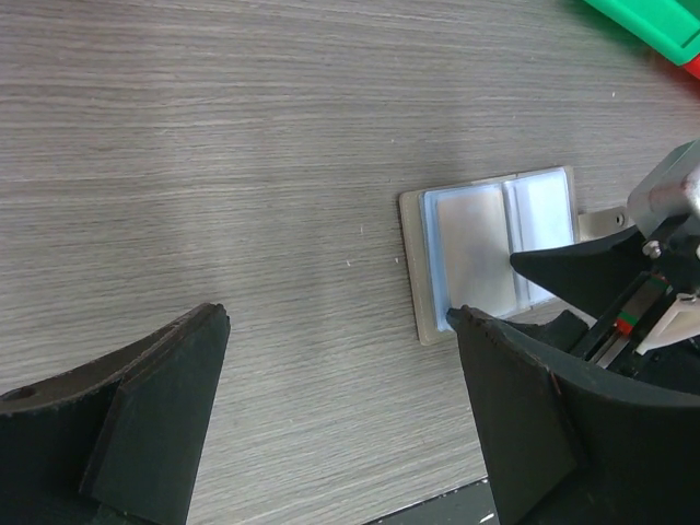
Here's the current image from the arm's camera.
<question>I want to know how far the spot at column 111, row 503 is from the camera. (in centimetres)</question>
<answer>Maybe 7.7cm.</answer>
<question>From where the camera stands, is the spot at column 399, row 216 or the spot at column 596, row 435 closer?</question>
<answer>The spot at column 596, row 435 is closer to the camera.</answer>
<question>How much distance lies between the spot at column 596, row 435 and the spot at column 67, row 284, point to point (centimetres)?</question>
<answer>About 23.1cm.</answer>
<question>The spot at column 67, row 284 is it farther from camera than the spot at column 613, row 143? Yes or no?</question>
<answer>no</answer>
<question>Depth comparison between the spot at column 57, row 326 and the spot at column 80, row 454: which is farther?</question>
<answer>Looks like the spot at column 57, row 326.</answer>
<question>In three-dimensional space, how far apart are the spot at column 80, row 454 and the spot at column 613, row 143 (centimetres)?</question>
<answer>About 41.8cm, straight-line.</answer>
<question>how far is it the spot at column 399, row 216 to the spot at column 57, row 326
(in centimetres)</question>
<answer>Best guess: 20.2cm.</answer>
